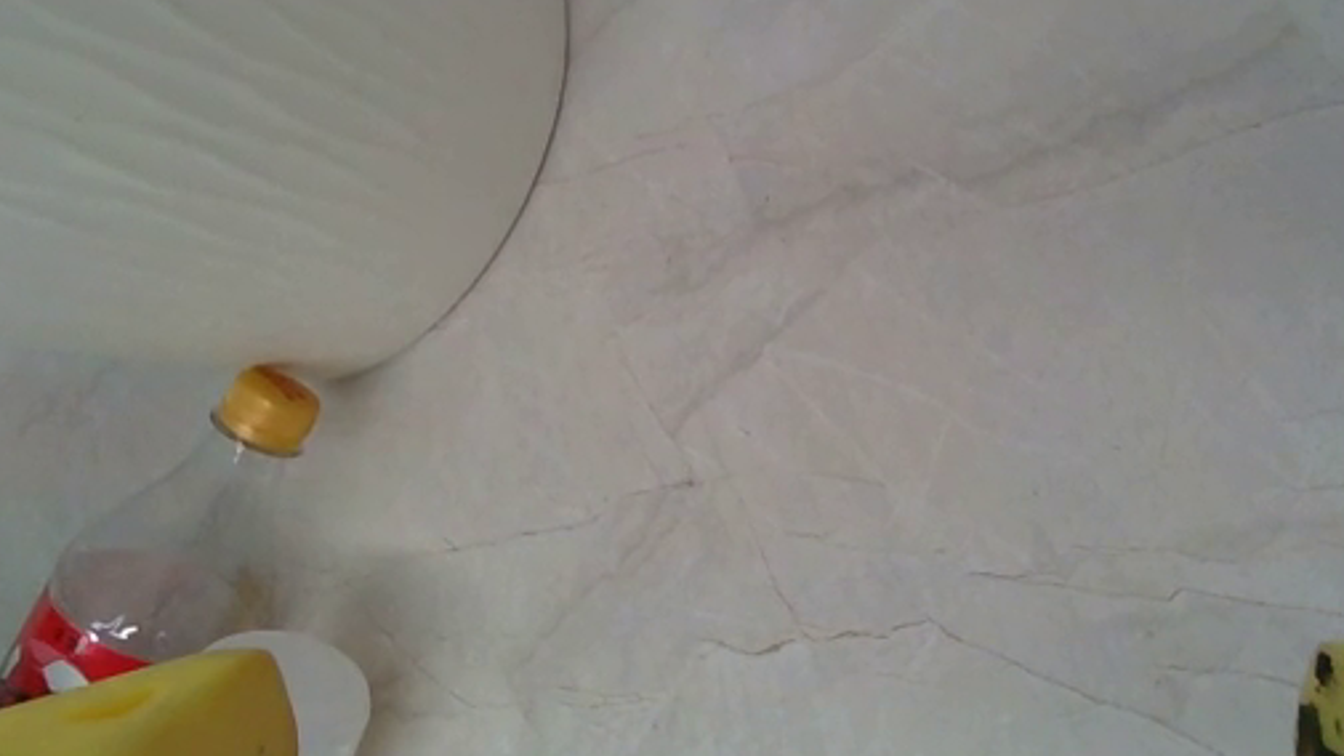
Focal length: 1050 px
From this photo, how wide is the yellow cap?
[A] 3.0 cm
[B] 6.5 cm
A

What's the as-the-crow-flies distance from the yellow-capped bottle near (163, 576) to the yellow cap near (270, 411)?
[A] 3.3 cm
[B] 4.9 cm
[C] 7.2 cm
C

